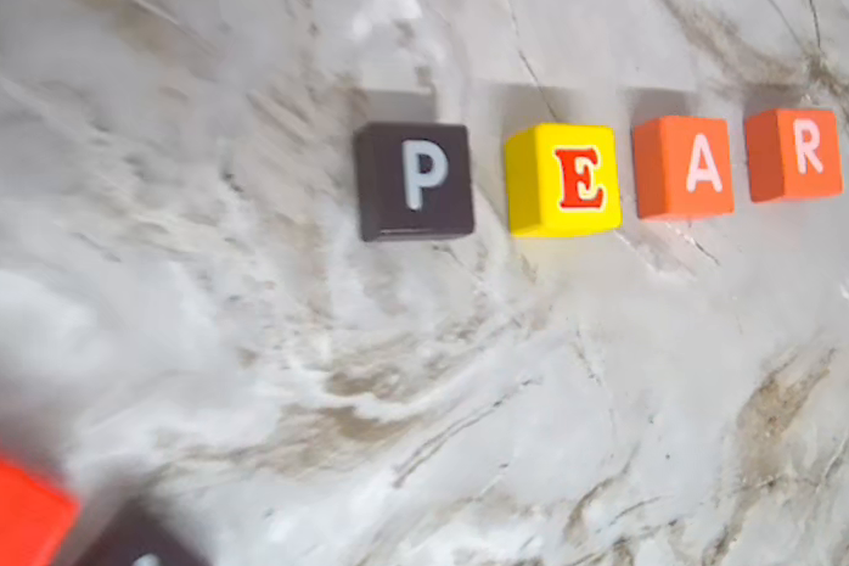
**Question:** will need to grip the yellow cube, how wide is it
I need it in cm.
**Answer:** 3.3 cm.

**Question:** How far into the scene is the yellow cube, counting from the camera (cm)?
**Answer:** 24.0 cm.

